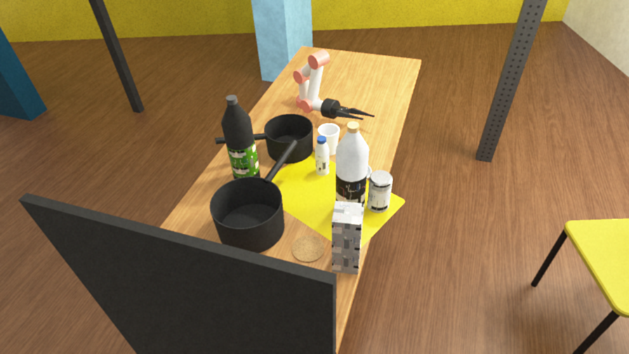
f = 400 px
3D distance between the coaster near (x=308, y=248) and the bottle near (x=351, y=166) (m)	0.261
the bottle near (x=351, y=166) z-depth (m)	1.055
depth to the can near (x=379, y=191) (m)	1.143
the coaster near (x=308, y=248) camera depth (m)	1.117
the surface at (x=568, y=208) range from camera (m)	2.386
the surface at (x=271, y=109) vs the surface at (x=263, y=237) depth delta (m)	0.562
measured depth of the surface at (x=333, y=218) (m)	0.934
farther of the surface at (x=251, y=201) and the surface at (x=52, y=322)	surface at (x=52, y=322)
